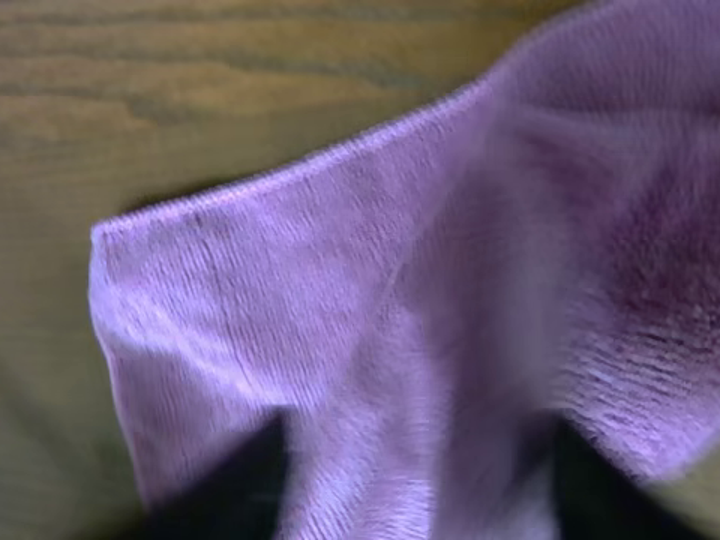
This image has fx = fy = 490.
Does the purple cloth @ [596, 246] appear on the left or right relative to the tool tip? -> Right
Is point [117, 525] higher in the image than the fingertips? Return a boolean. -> False
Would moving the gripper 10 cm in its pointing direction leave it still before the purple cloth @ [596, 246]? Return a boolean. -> False
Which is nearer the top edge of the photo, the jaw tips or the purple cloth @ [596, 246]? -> The purple cloth @ [596, 246]
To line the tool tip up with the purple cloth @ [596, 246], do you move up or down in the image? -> Up
